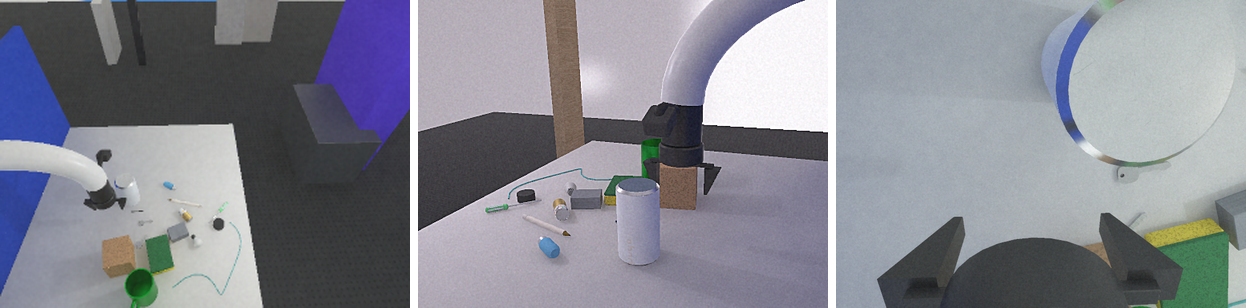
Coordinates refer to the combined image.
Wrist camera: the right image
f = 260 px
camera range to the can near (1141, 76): 8.9 centimetres
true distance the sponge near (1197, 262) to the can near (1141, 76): 24.2 centimetres
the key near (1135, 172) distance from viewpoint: 23.9 centimetres
